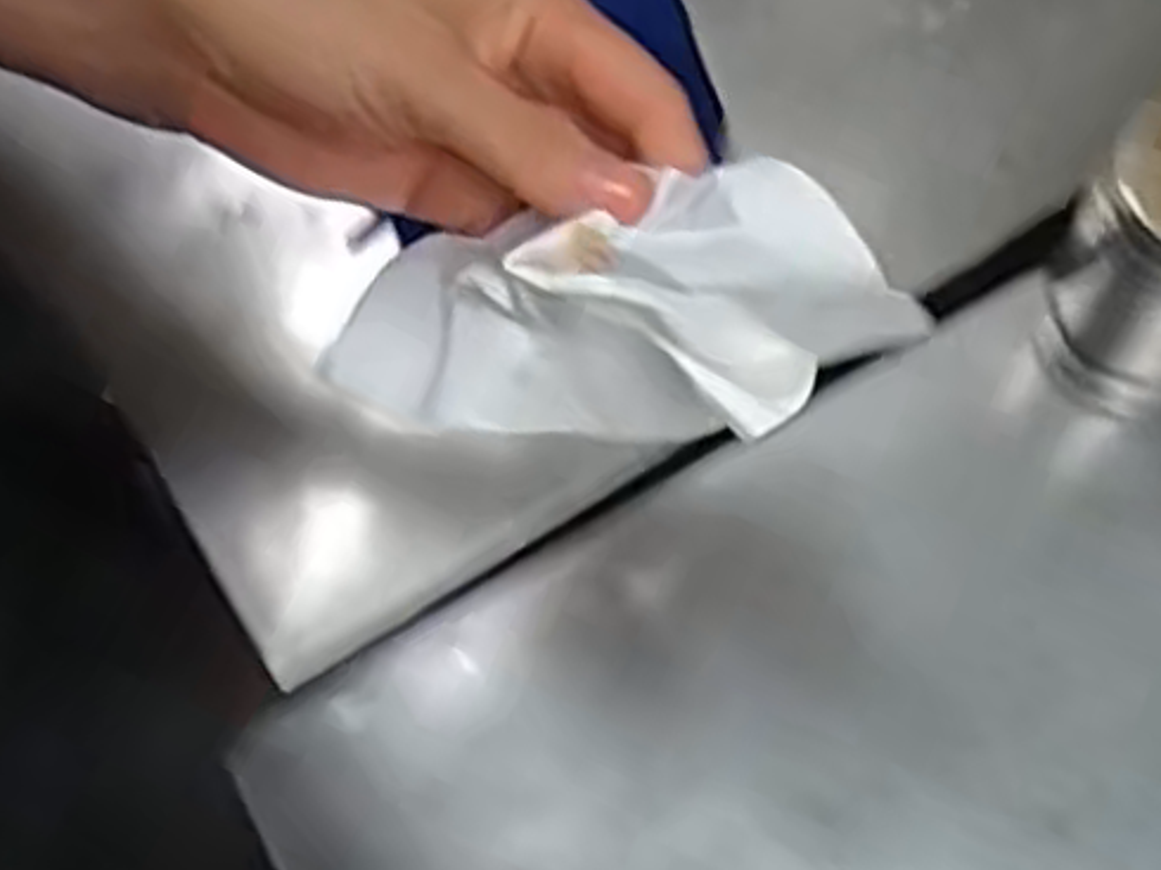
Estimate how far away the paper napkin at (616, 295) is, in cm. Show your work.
Opposite edges: (321, 369), (885, 275)
Actual size ≈ 12.8 cm
Apparent size = √((885 − 321)² + (369 − 275)²) = 572 px
Focal length ≈ 1540 px
Distance from the camera = focal length × actual size / apparent size = 1540 × 12.8 / 572 = 34.5 cm
